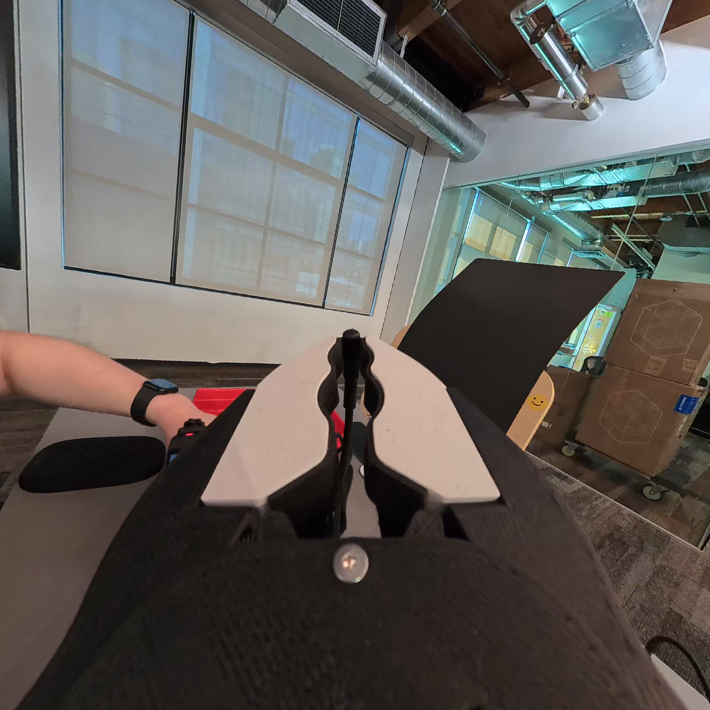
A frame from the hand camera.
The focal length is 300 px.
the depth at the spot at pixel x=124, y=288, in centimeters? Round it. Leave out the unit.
247
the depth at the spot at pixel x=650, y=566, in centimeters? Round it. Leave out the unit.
161
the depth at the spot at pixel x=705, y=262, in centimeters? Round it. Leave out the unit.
486
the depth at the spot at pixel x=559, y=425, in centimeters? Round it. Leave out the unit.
291
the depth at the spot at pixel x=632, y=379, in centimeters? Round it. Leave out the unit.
237
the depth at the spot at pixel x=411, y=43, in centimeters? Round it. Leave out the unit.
278
